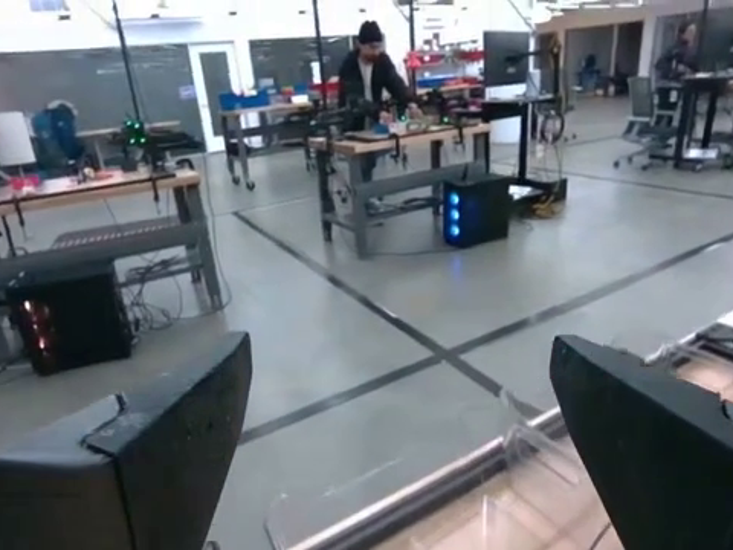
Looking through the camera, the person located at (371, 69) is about 130.3 in away.
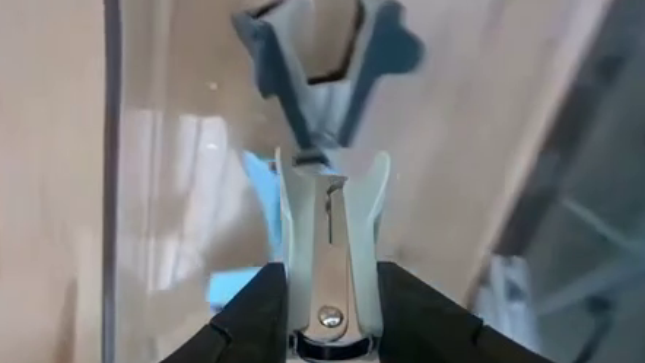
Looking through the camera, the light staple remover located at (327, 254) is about 4.0 in away.
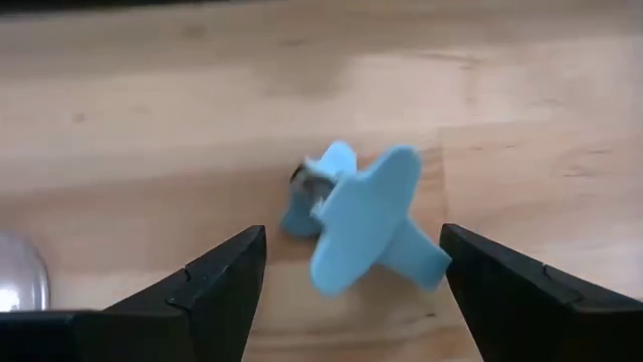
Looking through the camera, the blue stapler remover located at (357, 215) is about 3.4 in away.
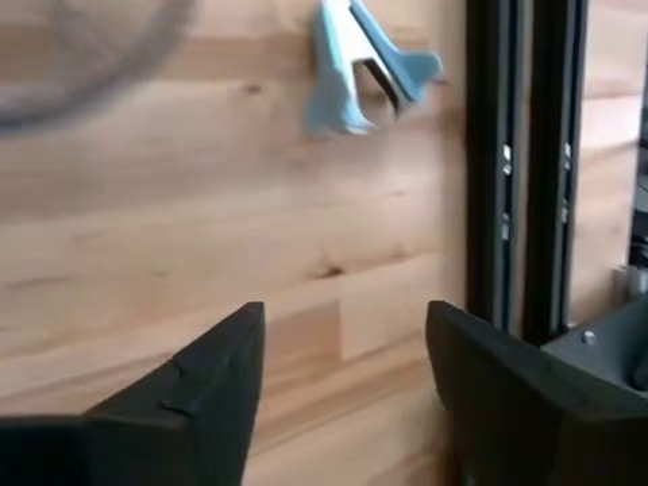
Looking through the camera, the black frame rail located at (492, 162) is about 9.4 in away.
